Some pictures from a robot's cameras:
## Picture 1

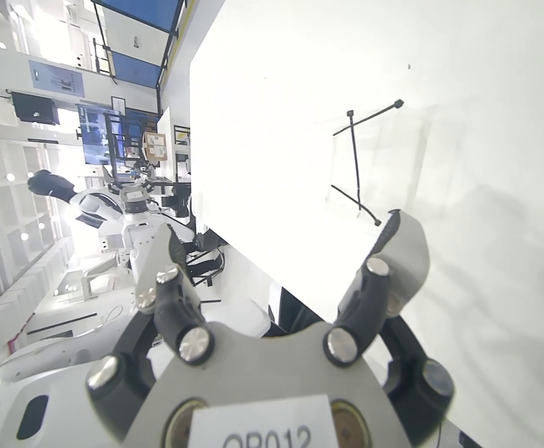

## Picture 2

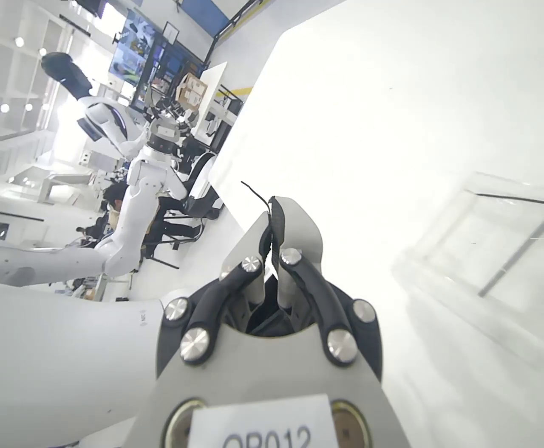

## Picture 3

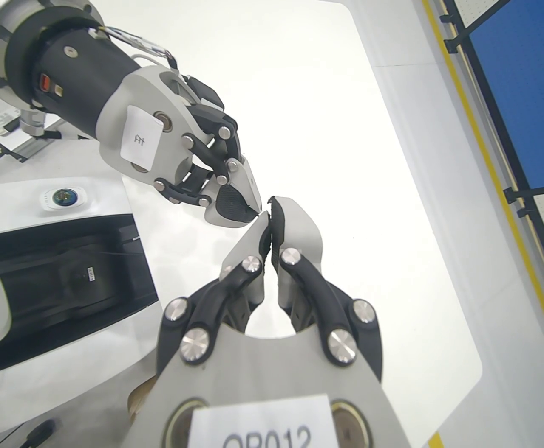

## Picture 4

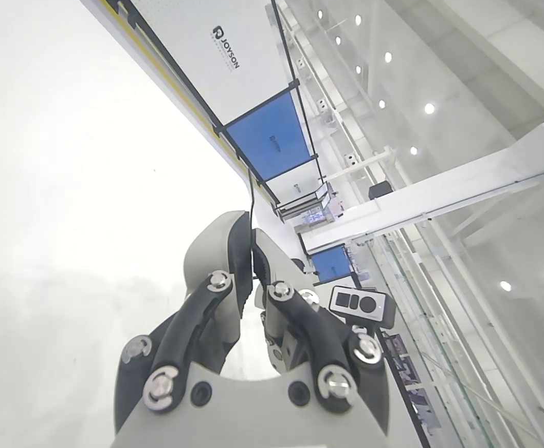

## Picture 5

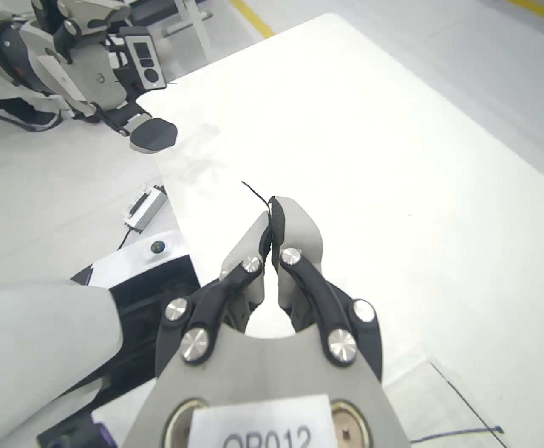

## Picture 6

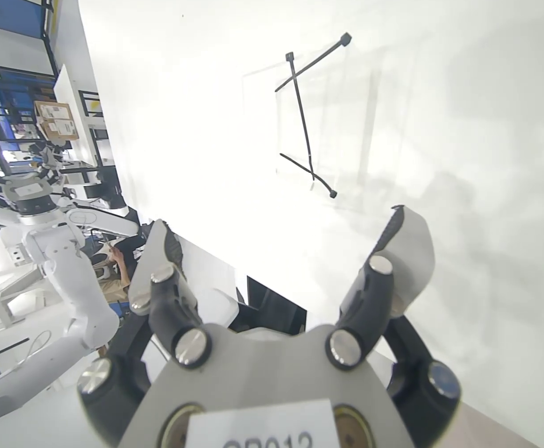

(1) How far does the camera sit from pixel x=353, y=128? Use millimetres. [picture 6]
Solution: About 150 millimetres.
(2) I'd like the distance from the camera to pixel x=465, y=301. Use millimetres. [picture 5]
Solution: About 270 millimetres.
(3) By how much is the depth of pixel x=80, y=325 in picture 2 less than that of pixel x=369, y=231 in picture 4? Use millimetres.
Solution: 2676 millimetres.
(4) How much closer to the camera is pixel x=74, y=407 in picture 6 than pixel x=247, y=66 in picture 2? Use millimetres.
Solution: 2281 millimetres.
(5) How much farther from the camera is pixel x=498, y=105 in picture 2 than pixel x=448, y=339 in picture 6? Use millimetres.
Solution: 55 millimetres.
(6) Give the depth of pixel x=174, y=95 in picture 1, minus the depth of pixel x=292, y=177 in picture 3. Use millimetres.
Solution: 3083 millimetres.
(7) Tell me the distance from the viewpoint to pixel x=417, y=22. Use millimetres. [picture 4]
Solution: About 3183 millimetres.
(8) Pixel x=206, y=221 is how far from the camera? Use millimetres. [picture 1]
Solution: About 735 millimetres.
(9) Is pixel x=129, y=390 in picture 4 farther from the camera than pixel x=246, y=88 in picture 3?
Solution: No.
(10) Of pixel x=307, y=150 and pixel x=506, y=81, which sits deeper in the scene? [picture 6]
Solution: Pixel x=307, y=150.
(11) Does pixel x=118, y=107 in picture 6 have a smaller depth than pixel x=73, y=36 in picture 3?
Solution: No.
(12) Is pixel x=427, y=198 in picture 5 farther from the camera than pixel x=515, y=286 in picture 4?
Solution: No.
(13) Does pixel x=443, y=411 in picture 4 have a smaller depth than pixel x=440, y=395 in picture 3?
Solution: No.
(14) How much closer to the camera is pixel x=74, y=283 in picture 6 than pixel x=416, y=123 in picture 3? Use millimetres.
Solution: 635 millimetres.
